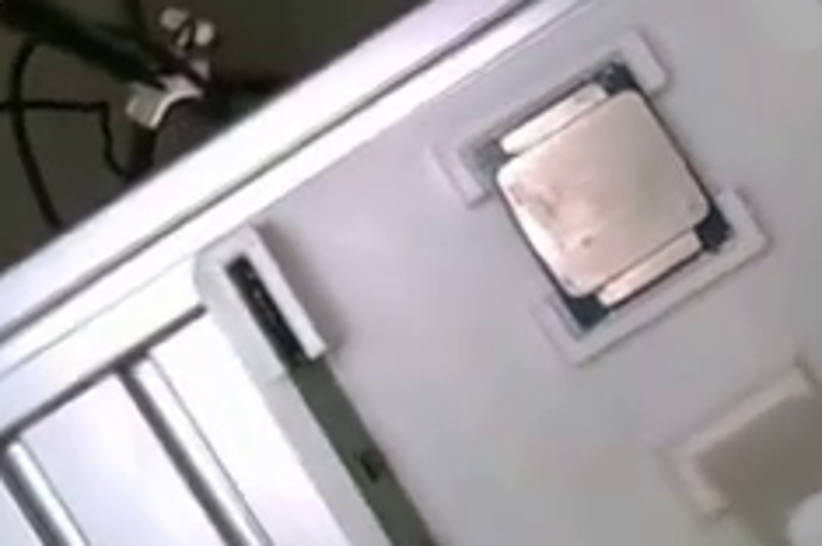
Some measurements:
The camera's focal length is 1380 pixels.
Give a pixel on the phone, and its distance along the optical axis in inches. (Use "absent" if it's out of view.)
absent
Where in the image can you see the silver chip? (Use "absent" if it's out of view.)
(x=603, y=197)
